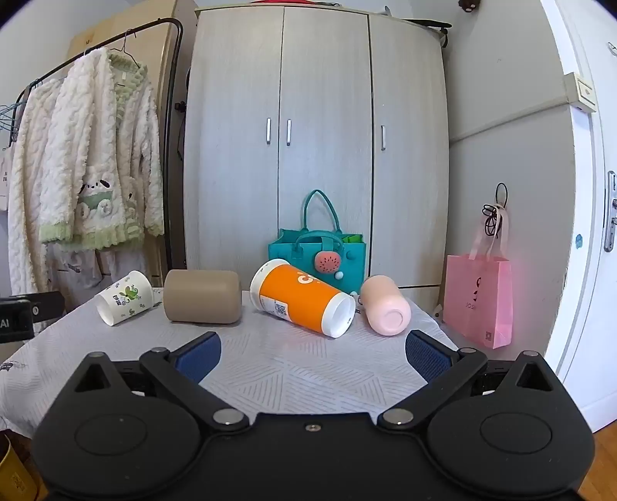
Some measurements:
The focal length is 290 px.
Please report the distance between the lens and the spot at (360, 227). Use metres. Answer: 1.059
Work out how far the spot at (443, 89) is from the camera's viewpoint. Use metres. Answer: 0.962
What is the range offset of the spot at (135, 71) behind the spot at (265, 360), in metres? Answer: 0.371
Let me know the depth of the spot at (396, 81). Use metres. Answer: 0.934
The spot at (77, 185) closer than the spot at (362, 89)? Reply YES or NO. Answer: YES
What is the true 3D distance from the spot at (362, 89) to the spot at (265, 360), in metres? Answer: 1.034
